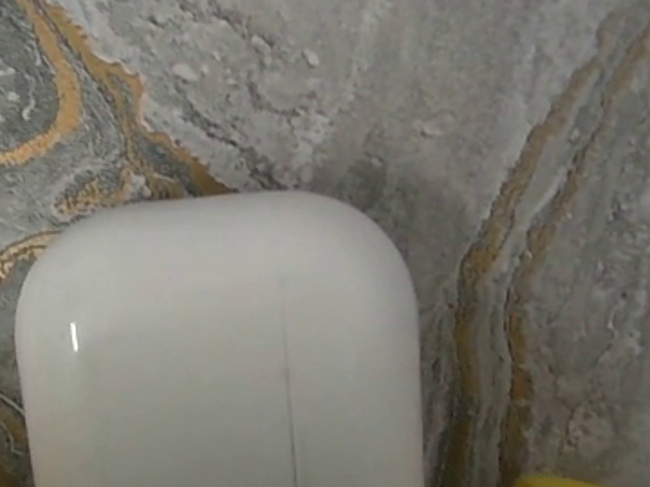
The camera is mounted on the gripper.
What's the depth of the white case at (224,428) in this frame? About 0.074m
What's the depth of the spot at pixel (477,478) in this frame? About 0.096m
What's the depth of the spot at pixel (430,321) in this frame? About 0.092m
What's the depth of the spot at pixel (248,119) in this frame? About 0.086m
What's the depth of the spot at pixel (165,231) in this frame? About 0.073m
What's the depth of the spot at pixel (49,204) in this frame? About 0.086m
